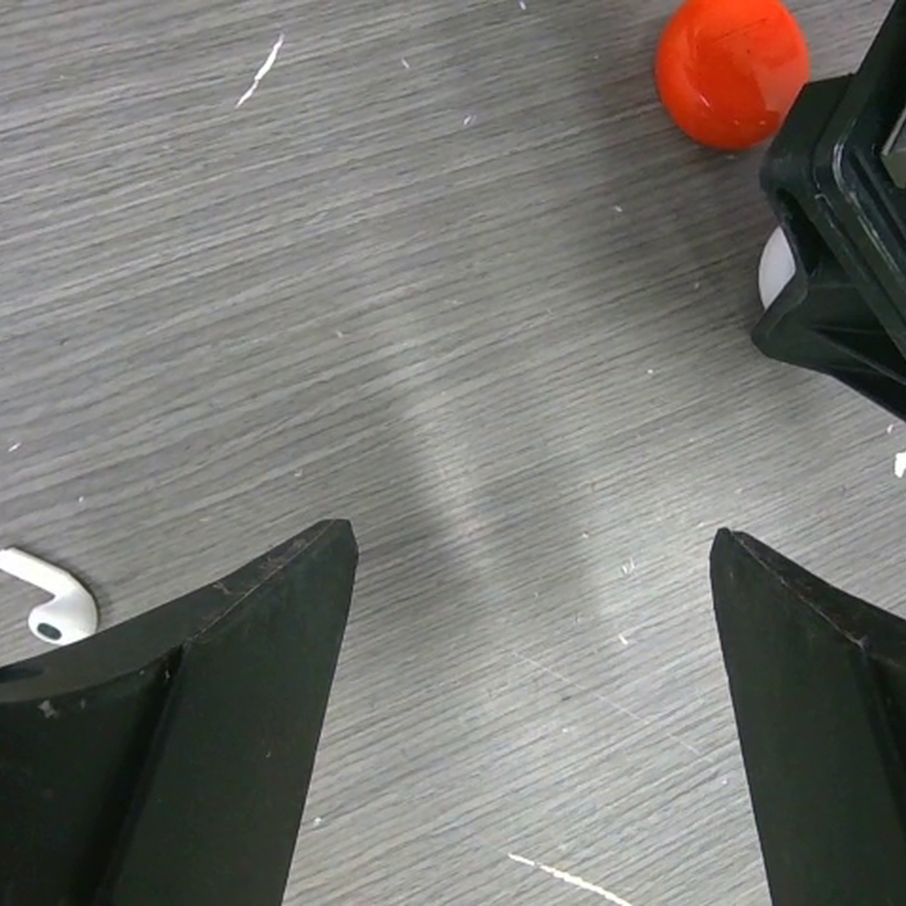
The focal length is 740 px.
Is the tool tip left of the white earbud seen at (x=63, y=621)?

no

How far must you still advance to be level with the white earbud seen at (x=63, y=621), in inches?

0.3 inches

